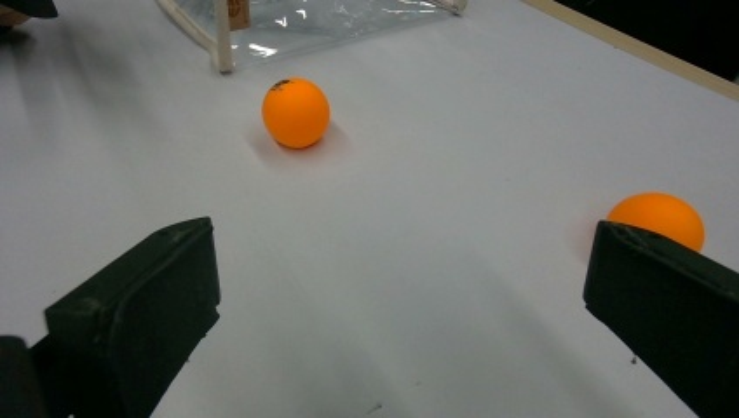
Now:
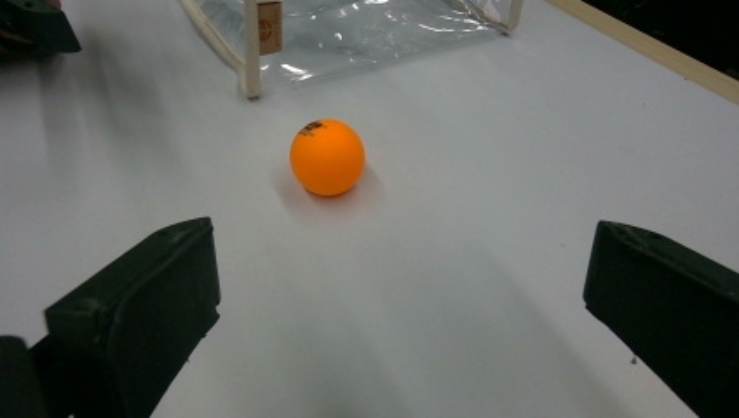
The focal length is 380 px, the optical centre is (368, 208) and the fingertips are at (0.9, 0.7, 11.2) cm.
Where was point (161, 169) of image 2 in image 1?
[141, 133]
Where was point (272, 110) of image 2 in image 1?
[244, 82]
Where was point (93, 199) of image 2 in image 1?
[77, 159]
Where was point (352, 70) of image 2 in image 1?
[317, 47]
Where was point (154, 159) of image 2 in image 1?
[133, 124]
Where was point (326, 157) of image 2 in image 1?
[295, 110]
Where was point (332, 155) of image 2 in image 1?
[299, 109]
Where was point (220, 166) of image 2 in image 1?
[198, 129]
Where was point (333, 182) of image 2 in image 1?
[302, 133]
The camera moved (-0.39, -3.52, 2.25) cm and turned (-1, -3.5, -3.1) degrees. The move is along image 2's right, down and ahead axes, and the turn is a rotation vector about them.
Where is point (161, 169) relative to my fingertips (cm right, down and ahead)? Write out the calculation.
In image 1: (141, 133)
Lens distortion: small
With the camera's turn undone = (141, 133) rotated by (1, 3.5, 3.1) degrees = (175, 117)
Parallax in y = 117 - 169 = -52 px
Pixels from centre = 117 - 208 = -91 px
Depth = (focal length * move down - pixels from centre * move ahead) / parallax = (380 * (-3.52) - (-91) * 2.25) / (-52) = (-1337.6 - (-204.75)) / (-52) = -1132.85 / (-52) = 21.8 cm
Right of the camera ~ -12.0 cm
Down from the camera ~ -2.2 cm
From the fingertips = (right, down, depth) - fingertips = (-12.0, -2.2, 21.8) - (0.9, 0.7, 11.2) = (-12.9, -2.9, 10.6) cm
Would closing now pinch that exact spot? no
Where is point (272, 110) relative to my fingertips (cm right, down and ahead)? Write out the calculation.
In image 1: (244, 82)
Lens distortion: small
With the camera's turn undone = (244, 82) rotated by (1, 3.5, 3.1) degrees = (276, 71)
Parallax in y = 71 - 110 = -39 px
Pixels from centre = 71 - 208 = -137 px
Depth = (focal length * move down - pixels from centre * move ahead) / parallax = (380 * (-3.52) - (-137) * 2.25) / (-39) = (-1337.6 - (-308.25)) / (-39) = -1029.35 / (-39) = 26.4 cm
Right of the camera = (x - centre x) * depth / focal length = (272 - 368) * 26.4 / 380 = -6.7 cm
Down from the camera = (y - centre y) * depth / focal length = (110 - 208) * 26.4 / 380 = -6.8 cm
From the fingertips = (right, down, depth) - fingertips = (-6.7, -6.8, 26.4) - (0.9, 0.7, 11.2) = (-7.6, -7.5, 15.2) cm
Would closing now pinch that exact spot? no
